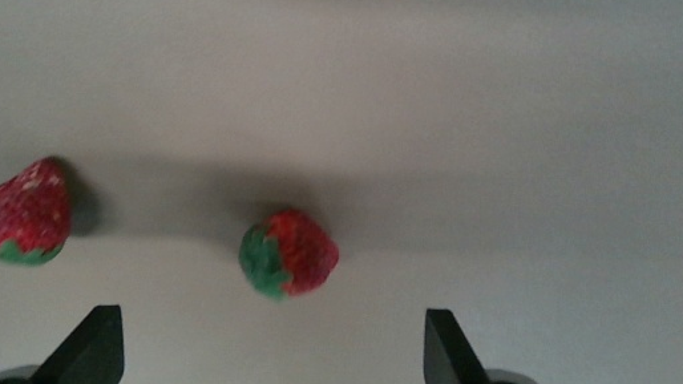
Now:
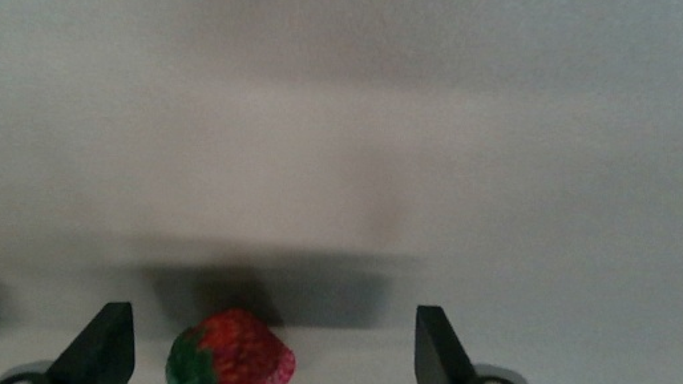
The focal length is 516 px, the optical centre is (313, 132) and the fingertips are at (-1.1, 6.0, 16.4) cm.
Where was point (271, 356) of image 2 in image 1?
[322, 245]
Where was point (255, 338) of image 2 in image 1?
[309, 231]
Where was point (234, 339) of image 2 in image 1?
[293, 230]
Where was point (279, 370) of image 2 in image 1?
[328, 256]
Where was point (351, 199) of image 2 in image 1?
[385, 120]
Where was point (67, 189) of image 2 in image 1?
[157, 114]
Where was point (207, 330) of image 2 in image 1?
[272, 224]
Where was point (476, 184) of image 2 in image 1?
[488, 106]
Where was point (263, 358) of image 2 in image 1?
[316, 245]
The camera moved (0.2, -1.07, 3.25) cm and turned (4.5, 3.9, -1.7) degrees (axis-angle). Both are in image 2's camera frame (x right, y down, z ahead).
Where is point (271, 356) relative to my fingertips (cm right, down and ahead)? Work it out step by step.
Same point in image 1: (322, 245)
Lens distortion: small
Corrected for the turn = (322, 245) rotated by (-4.5, -3.9, 1.7) degrees = (283, 288)
Parallax in y = 288 - 356 = -68 px
Pixels from centre = 288 - 132 = 156 px
Depth = (focal length * move down - pixels from centre * move ahead) / parallax = (516 * (-1.07) - 156 * 3.25) / (-68) = (-552.12 - 507) / (-68) = -1059.12 / (-68) = 15.6 cm
Right of the camera = (x - centre x) * depth / focal length = (271 - 313) * 15.6 / 516 = -1.3 cm
Down from the camera = (y - centre y) * depth / focal length = (356 - 132) * 15.6 / 516 = 6.8 cm
From the fingertips = (right, down, depth) - fingertips = (-1.3, 6.8, 15.6) - (-1.1, 6.0, 16.4) = (-0.2, 0.8, -0.8) cm
Between the fingers? yes
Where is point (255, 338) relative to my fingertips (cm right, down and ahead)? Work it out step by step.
Same point in image 1: (309, 231)
Lens distortion: small
Corrected for the turn = (309, 231) rotated by (-4.5, -3.9, 1.7) degrees = (270, 273)
Parallax in y = 273 - 338 = -65 px
Pixels from centre = 273 - 132 = 141 px
Depth = (focal length * move down - pixels from centre * move ahead) / parallax = (516 * (-1.07) - 141 * 3.25) / (-65) = (-552.12 - 458.25) / (-65) = -1010.37 / (-65) = 15.5 cm
Right of the camera = (x - centre x) * depth / focal length = (255 - 313) * 15.5 / 516 = -1.7 cm
Down from the camera = (y - centre y) * depth / focal length = (338 - 132) * 15.5 / 516 = 6.2 cm
From the fingertips = (right, down, depth) - fingertips = (-1.7, 6.2, 15.5) - (-1.1, 6.0, 16.4) = (-0.6, 0.2, -0.9) cm
Between the fingers? yes
